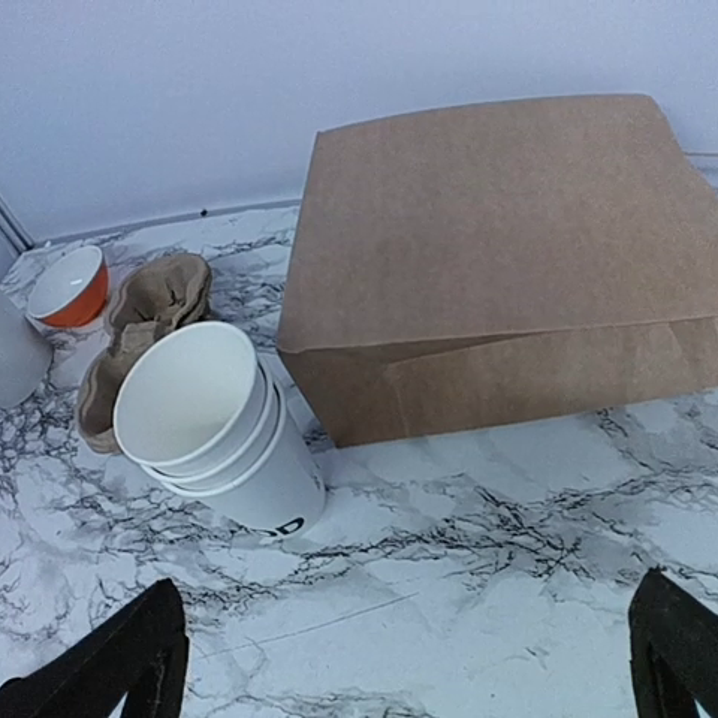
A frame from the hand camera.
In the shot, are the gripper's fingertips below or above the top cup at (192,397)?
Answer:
below
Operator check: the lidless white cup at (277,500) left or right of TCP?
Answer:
left
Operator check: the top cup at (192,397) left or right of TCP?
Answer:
left
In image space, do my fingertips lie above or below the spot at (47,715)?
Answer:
above
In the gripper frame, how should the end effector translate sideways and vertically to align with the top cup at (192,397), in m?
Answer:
left by 0.131 / down by 0.068
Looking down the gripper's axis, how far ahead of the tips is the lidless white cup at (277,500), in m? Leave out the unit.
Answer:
0.156
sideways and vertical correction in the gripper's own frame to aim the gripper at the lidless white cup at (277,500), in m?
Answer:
left by 0.072 / down by 0.111
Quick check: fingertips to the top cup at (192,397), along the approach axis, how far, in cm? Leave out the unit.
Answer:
19.9
